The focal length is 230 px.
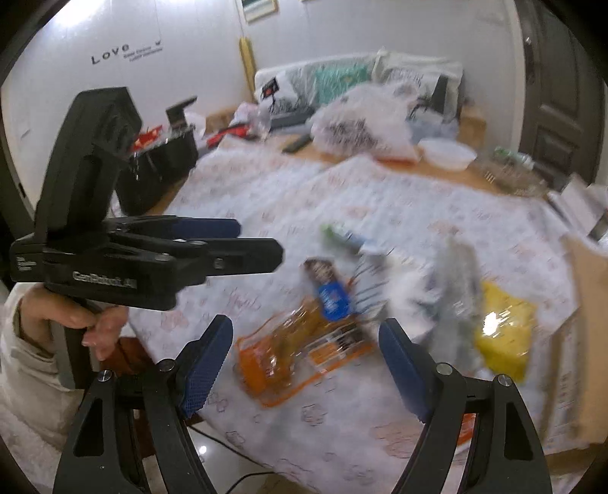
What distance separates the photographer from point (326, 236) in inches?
12.04

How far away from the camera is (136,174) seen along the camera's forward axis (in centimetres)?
43.5

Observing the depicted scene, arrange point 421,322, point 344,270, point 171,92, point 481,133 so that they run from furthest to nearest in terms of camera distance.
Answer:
point 171,92, point 481,133, point 344,270, point 421,322

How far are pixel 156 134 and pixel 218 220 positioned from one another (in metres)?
1.801

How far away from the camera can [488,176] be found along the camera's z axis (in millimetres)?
368

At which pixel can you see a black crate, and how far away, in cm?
(159, 171), 50.0 cm

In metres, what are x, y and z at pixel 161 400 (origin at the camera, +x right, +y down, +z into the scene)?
(-0.046, 0.046, 0.055)

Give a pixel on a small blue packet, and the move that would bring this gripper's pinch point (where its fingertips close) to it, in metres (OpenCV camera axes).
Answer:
[334,300], offset (0.025, -0.003, 0.059)

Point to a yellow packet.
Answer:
(502, 334)

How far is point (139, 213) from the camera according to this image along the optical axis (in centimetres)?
48.1

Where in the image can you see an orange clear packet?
(288, 353)

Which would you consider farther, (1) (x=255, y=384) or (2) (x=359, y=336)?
(2) (x=359, y=336)

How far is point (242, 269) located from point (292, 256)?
172mm

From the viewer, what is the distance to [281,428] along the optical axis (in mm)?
149

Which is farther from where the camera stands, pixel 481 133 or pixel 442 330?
pixel 481 133

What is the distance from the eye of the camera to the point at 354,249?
0.919 feet

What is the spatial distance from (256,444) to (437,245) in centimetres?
29.4

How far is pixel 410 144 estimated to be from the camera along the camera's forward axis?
41.1cm

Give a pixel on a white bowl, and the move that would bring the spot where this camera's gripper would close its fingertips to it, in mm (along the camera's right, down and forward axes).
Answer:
(447, 152), offset (328, -279, 288)

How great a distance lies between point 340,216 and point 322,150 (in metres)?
0.260

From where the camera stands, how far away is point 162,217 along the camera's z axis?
0.164 m

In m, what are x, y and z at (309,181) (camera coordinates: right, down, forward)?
(0.013, -0.129, 0.377)

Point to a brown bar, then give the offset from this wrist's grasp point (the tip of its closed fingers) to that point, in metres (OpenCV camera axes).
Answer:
(321, 272), offset (0.018, -0.023, 0.108)
